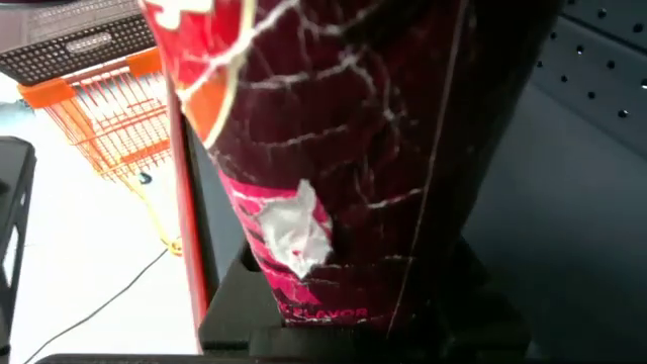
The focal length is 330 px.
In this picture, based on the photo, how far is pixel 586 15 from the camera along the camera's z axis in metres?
0.210

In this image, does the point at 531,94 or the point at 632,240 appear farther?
the point at 531,94

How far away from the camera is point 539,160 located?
0.788 ft

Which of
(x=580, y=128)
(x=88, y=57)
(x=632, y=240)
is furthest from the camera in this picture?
(x=88, y=57)

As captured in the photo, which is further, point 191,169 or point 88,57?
point 88,57

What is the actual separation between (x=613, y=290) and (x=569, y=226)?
0.132ft

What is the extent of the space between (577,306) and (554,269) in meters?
0.022

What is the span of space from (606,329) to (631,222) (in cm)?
7.4

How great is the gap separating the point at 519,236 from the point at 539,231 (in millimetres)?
14

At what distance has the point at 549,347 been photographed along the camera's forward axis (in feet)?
0.545

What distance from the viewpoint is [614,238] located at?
19.7 centimetres

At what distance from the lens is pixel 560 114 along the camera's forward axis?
0.258 m

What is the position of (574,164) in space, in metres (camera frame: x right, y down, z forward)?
(0.179, -0.012, 0.233)

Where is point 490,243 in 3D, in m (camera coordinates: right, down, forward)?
(0.104, 0.038, 0.204)

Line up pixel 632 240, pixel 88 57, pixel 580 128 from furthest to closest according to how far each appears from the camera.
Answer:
pixel 88 57 → pixel 580 128 → pixel 632 240

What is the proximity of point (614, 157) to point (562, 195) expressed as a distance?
51mm

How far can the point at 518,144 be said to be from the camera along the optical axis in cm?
25.4

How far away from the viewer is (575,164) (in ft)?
0.765

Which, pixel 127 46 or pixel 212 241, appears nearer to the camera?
pixel 212 241

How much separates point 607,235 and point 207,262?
0.243m

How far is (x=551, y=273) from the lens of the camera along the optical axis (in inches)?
7.41

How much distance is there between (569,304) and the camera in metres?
0.177

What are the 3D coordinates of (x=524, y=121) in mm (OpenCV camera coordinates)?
(163, -48, 267)
